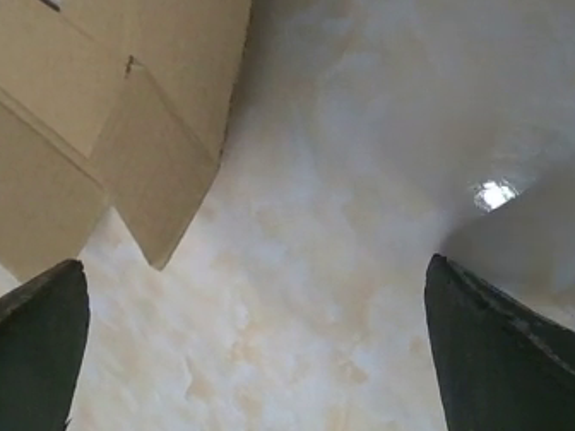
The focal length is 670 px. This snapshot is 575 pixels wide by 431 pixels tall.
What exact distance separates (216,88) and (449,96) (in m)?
0.05

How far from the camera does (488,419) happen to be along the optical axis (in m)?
0.11

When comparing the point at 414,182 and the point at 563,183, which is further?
the point at 414,182

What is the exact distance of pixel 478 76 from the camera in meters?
0.13

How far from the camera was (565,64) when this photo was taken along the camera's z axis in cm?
11.5

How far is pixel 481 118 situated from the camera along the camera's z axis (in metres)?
0.13

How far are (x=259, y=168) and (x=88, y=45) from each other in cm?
6.7

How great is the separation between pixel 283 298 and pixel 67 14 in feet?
0.35

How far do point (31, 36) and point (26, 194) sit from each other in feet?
0.19

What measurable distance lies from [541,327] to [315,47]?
7.5 centimetres

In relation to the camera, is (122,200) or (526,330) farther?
(122,200)

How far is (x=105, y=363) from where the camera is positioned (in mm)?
303

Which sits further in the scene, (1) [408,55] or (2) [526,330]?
(1) [408,55]

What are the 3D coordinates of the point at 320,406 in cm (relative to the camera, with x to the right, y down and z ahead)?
(1.0, 5.9, 21.2)

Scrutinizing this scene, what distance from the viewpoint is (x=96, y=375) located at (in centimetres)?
31.7

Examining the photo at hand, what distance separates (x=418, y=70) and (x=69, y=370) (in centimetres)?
9.0

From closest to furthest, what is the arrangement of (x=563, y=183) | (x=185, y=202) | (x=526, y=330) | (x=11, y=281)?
(x=526, y=330)
(x=563, y=183)
(x=185, y=202)
(x=11, y=281)

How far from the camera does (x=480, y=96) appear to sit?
0.13 m

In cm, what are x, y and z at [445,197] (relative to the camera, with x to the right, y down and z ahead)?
(3.4, -0.4, 14.4)

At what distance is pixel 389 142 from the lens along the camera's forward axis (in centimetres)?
14.6

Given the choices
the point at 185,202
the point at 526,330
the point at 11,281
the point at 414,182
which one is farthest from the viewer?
the point at 11,281

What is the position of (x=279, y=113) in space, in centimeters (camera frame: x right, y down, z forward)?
(-0.2, -2.5, 16.2)

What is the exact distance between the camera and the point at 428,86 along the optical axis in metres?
0.13
